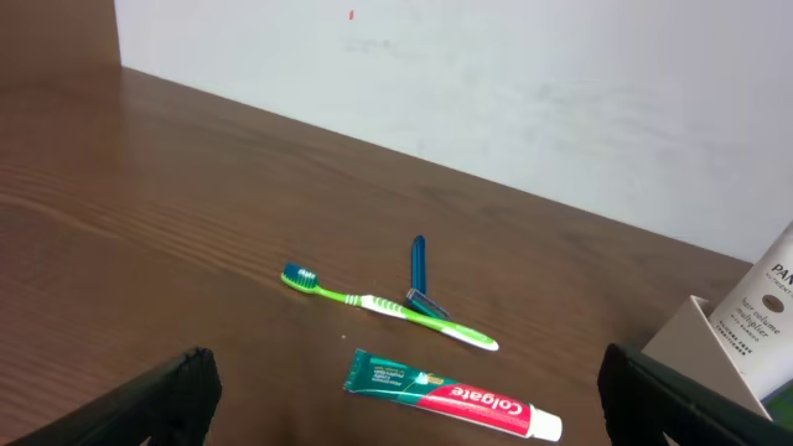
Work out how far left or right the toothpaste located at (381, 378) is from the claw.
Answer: 12 millimeters to the left
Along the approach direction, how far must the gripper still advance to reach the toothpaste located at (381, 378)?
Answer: 125 millimeters
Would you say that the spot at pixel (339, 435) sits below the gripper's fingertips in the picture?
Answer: Yes
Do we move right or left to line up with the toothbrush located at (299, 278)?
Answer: Left
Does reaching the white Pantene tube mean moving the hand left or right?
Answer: Right
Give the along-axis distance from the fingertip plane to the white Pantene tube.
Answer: 121 millimeters
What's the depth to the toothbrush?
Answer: 329 millimeters
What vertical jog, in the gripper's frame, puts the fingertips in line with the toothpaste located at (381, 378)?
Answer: 138 millimeters down
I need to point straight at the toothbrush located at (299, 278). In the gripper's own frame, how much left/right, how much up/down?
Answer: 81 millimeters to the left and 112 millimeters down
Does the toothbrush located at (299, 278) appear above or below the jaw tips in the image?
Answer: Above
